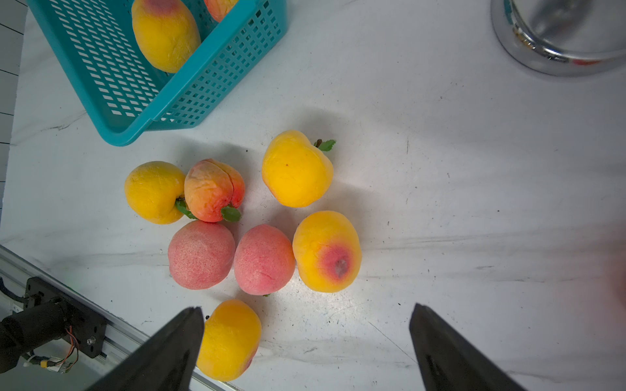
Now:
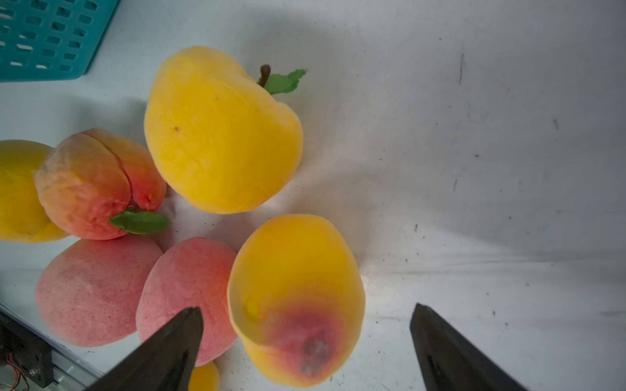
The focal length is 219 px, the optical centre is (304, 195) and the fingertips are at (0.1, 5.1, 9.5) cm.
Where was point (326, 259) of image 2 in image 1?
[345, 228]
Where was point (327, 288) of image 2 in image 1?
[346, 239]
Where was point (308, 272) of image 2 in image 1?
[338, 231]
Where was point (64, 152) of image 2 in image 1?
[204, 170]
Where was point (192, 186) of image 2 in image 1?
[288, 190]
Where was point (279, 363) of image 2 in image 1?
[323, 272]
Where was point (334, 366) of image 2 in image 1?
[348, 277]
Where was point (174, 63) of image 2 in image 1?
[286, 138]
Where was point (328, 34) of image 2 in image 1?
[346, 124]
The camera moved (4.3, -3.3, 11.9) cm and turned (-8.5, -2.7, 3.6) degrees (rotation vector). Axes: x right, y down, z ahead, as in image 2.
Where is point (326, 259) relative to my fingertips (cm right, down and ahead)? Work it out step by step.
In image 1: (345, 228)
Lens distortion: small
Without the rotation = (345, 228) rotated by (8.5, 2.7, -3.6) degrees = (356, 192)
Disparity in y = 192 - 259 = -67 px
Pixels from centre = 192 - 195 = -3 px
Depth = (focal length * move down - pixels from centre * move ahead) / disparity = (219 * (-3.3) - (-3) * 11.9) / (-67) = (-722.7 - (-35.7)) / (-67) = -687 / (-67) = 10.3 cm
Right of the camera: about 1.0 cm
Down from the camera: about 2.8 cm
From the fingertips = (right, down, depth) - fingertips = (1.0, 2.8, 10.3) - (0.1, 5.1, 9.5) = (0.9, -2.3, 0.8) cm
Would the fingertips close on that exact spot? no
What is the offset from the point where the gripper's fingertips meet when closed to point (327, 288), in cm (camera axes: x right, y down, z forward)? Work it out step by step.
In image 1: (346, 239)
Lens distortion: small
Without the rotation = (346, 239) rotated by (8.5, 2.7, -3.6) degrees = (358, 203)
Disparity in y = 203 - 288 = -85 px
Pixels from centre = 203 - 195 = 8 px
Depth = (focal length * move down - pixels from centre * move ahead) / disparity = (219 * (-3.3) - 8 * 11.9) / (-85) = (-722.7 - 95.2) / (-85) = -817.9 / (-85) = 9.6 cm
Right of the camera: about 1.0 cm
Down from the camera: about 3.8 cm
From the fingertips = (right, down, depth) - fingertips = (1.0, 3.8, 9.6) - (0.1, 5.1, 9.5) = (0.9, -1.3, 0.1) cm
Would the fingertips close on that exact spot? maybe
